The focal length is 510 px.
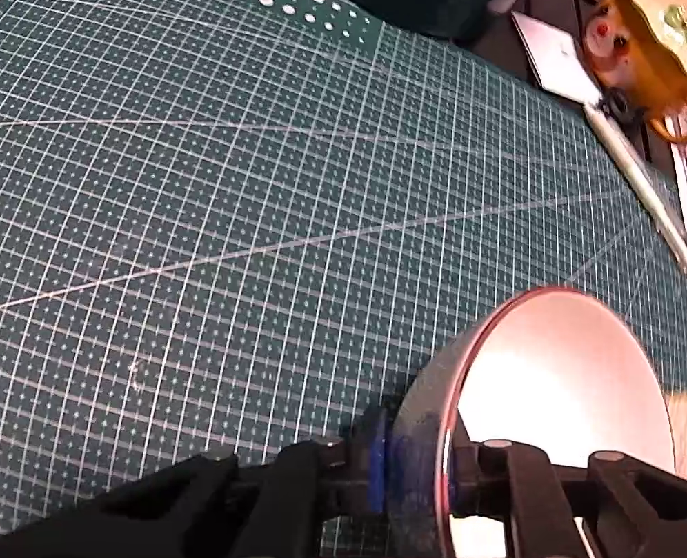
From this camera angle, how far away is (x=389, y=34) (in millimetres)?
252

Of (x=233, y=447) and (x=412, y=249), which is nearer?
(x=233, y=447)

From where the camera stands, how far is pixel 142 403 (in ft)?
0.496

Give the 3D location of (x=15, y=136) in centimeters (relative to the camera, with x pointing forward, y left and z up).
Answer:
(15.7, 12.1, 5.0)

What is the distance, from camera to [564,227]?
25.7 centimetres

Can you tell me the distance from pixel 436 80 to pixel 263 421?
0.190 meters

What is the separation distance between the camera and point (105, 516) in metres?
0.068

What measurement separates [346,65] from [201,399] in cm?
16.2

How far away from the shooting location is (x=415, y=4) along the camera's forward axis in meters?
0.264

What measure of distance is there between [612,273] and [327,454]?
224mm

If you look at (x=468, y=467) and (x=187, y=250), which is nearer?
(x=468, y=467)

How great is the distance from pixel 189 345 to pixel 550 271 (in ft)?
0.560

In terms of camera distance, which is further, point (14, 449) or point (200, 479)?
point (14, 449)

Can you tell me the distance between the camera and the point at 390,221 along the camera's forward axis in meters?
0.212

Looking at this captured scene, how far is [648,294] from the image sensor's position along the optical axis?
27.0cm

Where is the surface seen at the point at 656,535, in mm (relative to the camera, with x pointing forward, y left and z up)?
(57, -42, -36)

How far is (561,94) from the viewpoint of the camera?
0.986 feet

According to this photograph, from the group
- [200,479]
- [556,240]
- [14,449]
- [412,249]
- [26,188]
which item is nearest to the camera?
[200,479]

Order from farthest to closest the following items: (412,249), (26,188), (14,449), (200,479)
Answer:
1. (412,249)
2. (26,188)
3. (14,449)
4. (200,479)

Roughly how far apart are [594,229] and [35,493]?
28.9cm

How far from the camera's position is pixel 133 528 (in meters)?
0.066

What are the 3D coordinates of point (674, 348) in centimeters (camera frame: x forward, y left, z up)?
(26.5, -19.5, -4.2)

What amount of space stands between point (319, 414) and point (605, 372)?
0.102 m
